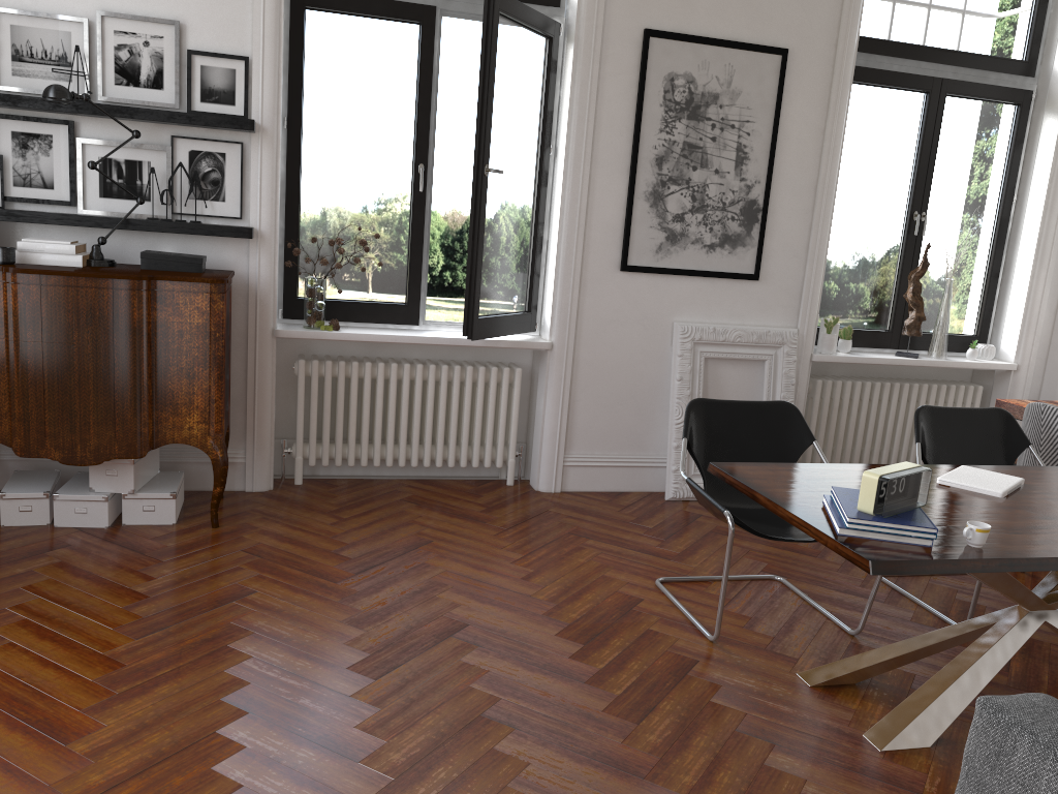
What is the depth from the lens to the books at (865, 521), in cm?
279.9
